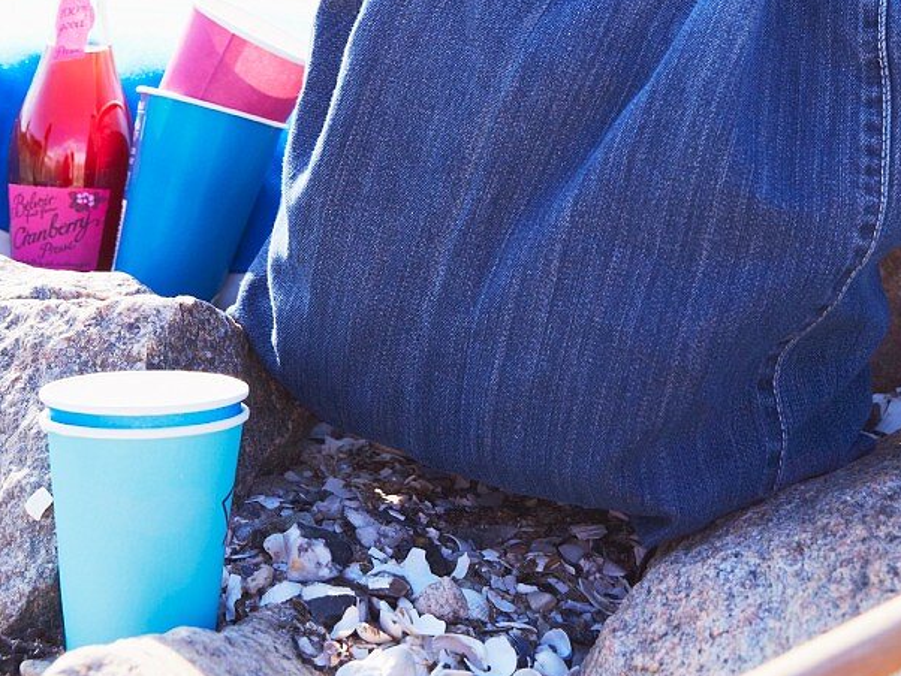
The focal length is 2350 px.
Camera distance of the denim tote bag near <638, 77>?
[1] 153.1 cm [2] 107.5 cm
=> [2]
Hey, how wide's the turquoise plastic cup near <142, 497>?
[1] 7.4 cm [2] 1.9 cm [3] 1.0 cm [4] 3.7 cm
=> [1]
The turquoise plastic cup near <142, 497> or the pink plastic cup near <235, 65>: which one is nearer the camera?
[1] the turquoise plastic cup [2] the pink plastic cup
=> [1]
Quick check: how far is the denim tote bag near <638, 77> from the pink plastic cup near <235, 65>?
[1] 29.6 cm [2] 19.7 cm [3] 13.1 cm
=> [1]
